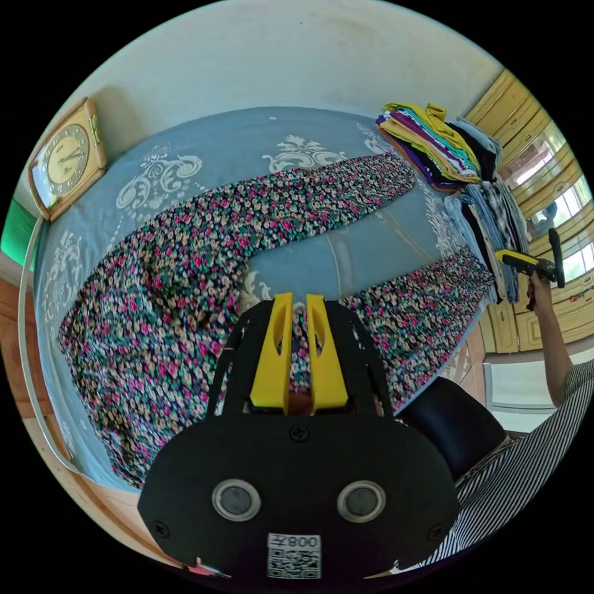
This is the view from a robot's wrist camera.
Depth reading at the point at (x=195, y=303)?
a. 21.9 cm b. 33.2 cm
a.
Depth reading at the point at (x=202, y=276)?
a. 23.0 cm b. 11.8 cm
a.
Depth reading at the point at (x=396, y=297)?
a. 28.5 cm b. 14.9 cm c. 7.8 cm
a.
Depth reading at the point at (x=439, y=193)?
a. 7.4 cm b. 24.1 cm c. 13.3 cm d. 43.5 cm
d.
